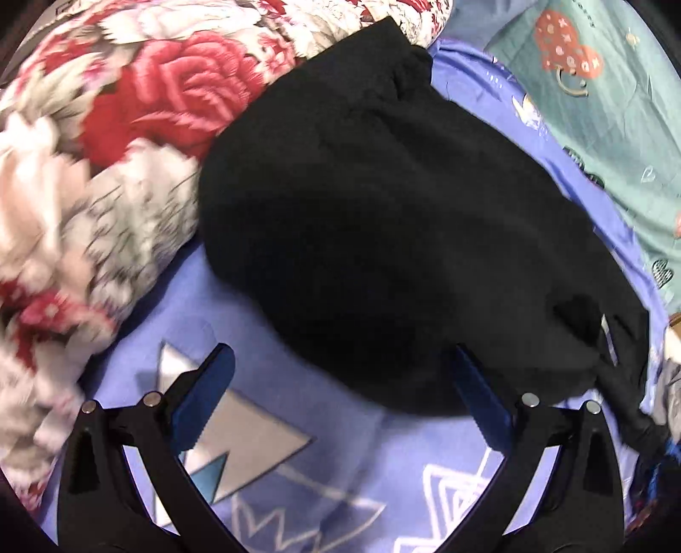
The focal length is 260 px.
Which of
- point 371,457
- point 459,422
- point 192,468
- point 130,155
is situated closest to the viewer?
point 130,155

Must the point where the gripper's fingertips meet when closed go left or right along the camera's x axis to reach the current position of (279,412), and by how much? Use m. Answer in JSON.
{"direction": "left", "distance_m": 0.030}

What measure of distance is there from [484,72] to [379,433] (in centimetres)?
49.9

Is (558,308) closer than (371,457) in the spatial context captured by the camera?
No

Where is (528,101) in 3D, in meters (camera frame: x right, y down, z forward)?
(0.355, -0.317, 0.315)

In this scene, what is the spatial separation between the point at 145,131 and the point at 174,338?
95 mm

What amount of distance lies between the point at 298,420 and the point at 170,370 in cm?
6.9

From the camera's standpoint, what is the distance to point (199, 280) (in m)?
0.122

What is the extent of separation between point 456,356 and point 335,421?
0.069 m

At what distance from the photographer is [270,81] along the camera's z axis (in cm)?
9.7

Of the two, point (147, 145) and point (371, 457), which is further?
point (371, 457)

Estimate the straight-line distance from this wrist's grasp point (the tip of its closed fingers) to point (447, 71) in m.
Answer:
0.422

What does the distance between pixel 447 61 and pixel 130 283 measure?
481 mm

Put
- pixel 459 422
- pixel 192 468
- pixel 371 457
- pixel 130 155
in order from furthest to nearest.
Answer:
pixel 459 422 > pixel 371 457 > pixel 192 468 > pixel 130 155

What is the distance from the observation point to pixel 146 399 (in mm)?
61

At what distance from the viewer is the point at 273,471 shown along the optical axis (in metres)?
0.099

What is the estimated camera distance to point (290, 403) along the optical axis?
0.386ft

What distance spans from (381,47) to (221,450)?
25.5 cm

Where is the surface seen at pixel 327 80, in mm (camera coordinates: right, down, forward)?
(-6, -94, 104)

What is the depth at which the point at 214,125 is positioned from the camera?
3.37 inches

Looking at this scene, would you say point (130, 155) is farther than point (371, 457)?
No

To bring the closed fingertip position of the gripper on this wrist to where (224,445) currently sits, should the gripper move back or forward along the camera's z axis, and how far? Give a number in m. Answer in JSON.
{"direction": "back", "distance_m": 0.032}

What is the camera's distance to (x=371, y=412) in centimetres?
12.7

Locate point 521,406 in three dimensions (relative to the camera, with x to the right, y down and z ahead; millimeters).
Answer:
(58, 44, 60)

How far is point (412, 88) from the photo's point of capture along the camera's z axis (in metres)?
0.164

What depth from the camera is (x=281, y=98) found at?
9.6cm

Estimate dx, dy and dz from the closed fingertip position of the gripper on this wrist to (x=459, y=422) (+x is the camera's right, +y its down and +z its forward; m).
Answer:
(0.077, 0.064, 0.005)
